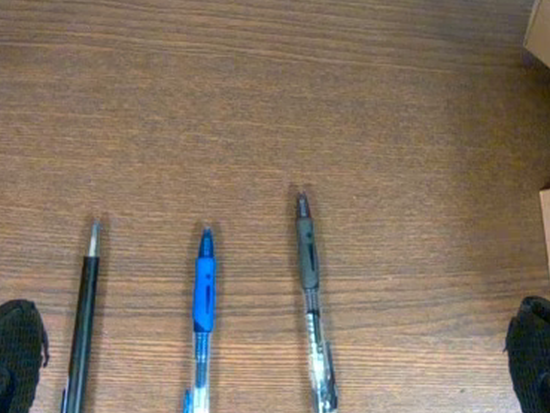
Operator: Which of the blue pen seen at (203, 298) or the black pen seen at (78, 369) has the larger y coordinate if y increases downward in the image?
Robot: the black pen
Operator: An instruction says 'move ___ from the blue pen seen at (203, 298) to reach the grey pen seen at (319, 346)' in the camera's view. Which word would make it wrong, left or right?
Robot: left
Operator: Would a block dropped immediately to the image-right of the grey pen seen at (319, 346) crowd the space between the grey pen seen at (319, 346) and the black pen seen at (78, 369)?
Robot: no
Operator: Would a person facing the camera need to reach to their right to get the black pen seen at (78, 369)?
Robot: yes
